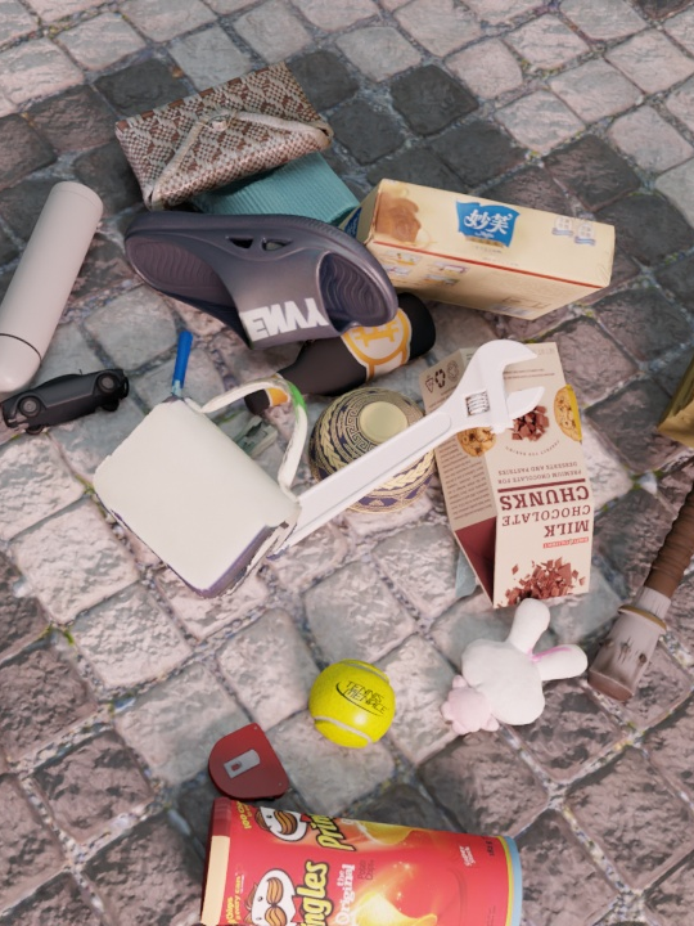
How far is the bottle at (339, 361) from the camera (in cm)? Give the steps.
Edge pixels: (248, 409), (430, 313)
Real span: about 18.3 cm
Span in the image = sqrt((430 - 248)^2 + (409 - 313)^2) = 206 px
Focal length: about 1180 px
Depth = focal length * real span / span in the image = 1180 * 18.3 / 206 = 104.8 cm
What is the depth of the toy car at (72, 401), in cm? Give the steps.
Edge pixels: (2, 417), (128, 381)
Real span: about 11.4 cm
Span in the image = sqrt((128 - 2)^2 + (417 - 381)^2) = 131 px
Depth = focal length * real span / span in the image = 1180 * 11.4 / 131 = 102.7 cm
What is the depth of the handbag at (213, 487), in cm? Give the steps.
Edge pixels: (301, 397), (154, 553)
Real span: about 17.5 cm
Span in the image = sqrt((301 - 154)^2 + (553 - 397)^2) = 214 px
Depth = focal length * real span / span in the image = 1180 * 17.5 / 214 = 96.5 cm
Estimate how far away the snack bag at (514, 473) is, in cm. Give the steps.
Edge pixels: (460, 350), (512, 606)
Real span: about 21.7 cm
Span in the image = sqrt((512 - 460)^2 + (606 - 350)^2) = 261 px
Depth = focal length * real span / span in the image = 1180 * 21.7 / 261 = 98.1 cm
